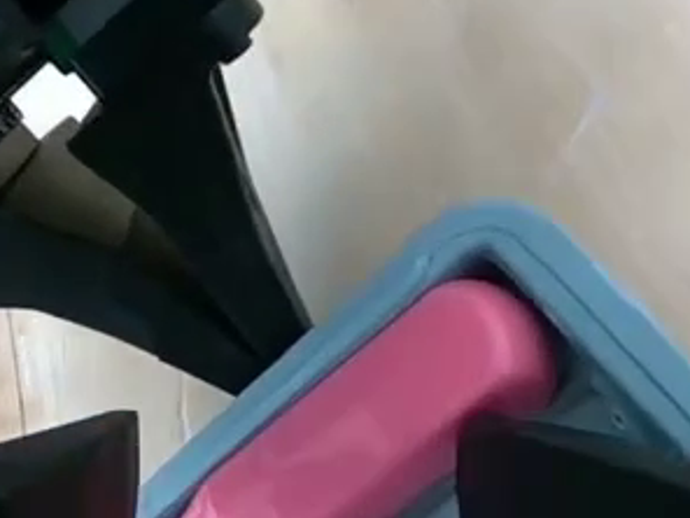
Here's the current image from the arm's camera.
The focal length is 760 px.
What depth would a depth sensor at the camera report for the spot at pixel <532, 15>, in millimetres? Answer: 142 mm
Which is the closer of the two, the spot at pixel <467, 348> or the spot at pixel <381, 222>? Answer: The spot at pixel <467, 348>
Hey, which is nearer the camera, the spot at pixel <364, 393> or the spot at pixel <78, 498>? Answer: The spot at pixel <78, 498>
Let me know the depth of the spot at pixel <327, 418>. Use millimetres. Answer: 112 mm
